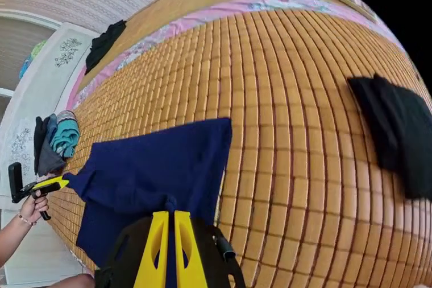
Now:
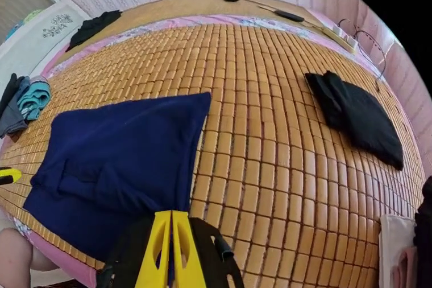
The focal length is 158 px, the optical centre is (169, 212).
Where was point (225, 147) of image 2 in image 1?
[245, 221]
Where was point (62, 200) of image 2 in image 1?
[105, 251]
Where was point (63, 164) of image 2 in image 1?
[101, 217]
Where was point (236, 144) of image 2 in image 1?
[257, 216]
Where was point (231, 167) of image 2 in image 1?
[249, 246]
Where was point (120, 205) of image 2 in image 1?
hidden
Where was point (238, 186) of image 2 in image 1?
[254, 268]
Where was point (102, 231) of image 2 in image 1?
hidden
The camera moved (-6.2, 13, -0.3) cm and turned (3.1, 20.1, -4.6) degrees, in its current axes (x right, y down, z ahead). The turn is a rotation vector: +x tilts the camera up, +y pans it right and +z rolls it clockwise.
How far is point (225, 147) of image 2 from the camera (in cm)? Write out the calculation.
Match in image 1: (245, 221)
Lens distortion: too large to triangulate
Estimated depth ≈ 22.9 cm
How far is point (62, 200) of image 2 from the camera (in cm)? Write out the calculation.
Match in image 1: (105, 251)
Lens distortion: too large to triangulate
Estimated depth ≈ 30.8 cm
